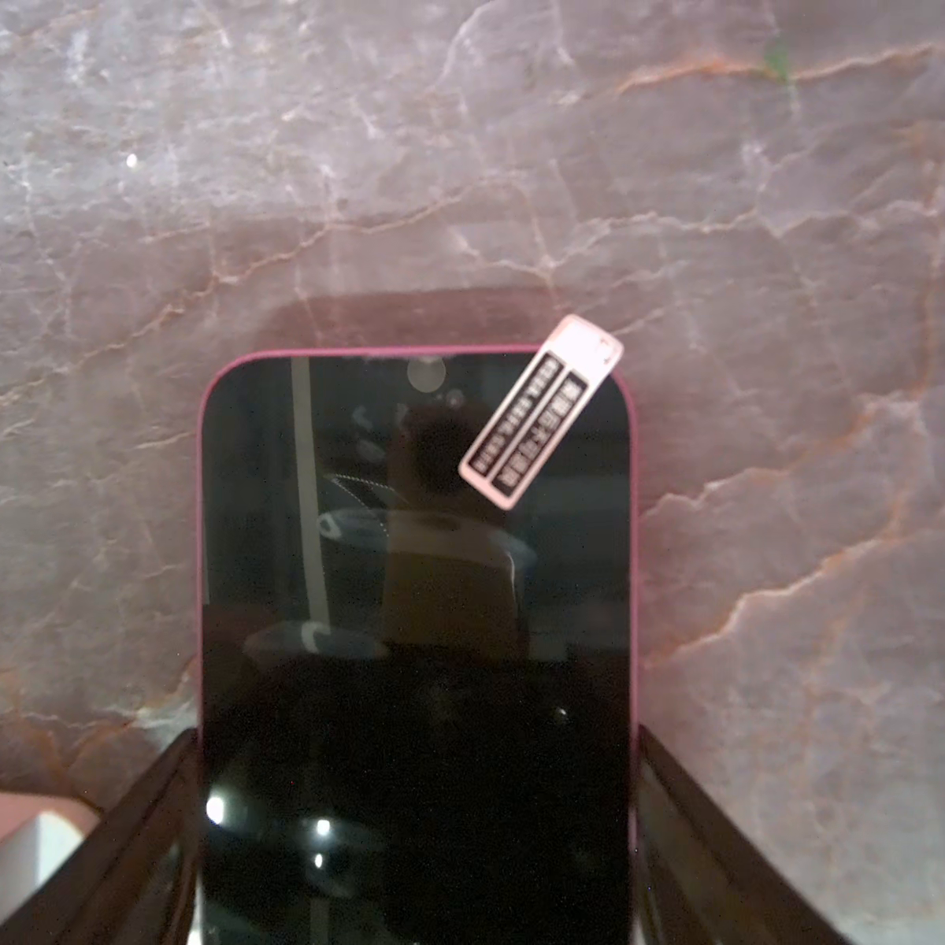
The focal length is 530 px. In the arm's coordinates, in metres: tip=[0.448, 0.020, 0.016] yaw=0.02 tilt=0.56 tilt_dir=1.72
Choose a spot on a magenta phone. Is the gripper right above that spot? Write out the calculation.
Magenta phone: pixel (345, 795)
Going straight down, the gripper lands at: (395, 762)
Gap right in the image ≈ -0.007 m
Gap up in the image ≈ 0.000 m
Image right, in the arm's axes = (cos(yaw), sin(yaw)) = (cos(0.02), sin(0.02)) = (1.000, 0.020)
Image up, in the arm's axes = (-sin(yaw), cos(yaw)) = (-0.020, 1.000)
Move = gap right * image right + gap up * image up = -0.007 * (1.000, 0.020) + 0.000 * (-0.020, 1.000) = (-0.007, 0.000) m
Goal = tip + move = (0.448, 0.020) + (-0.007, 0.000) = (0.441, 0.020) m
Distance to move = sqrt((-0.007)^2 + 0.000^2) = 0.007 m
Lined up (within 0.02 m)? 0.007 < 0.02, so yes
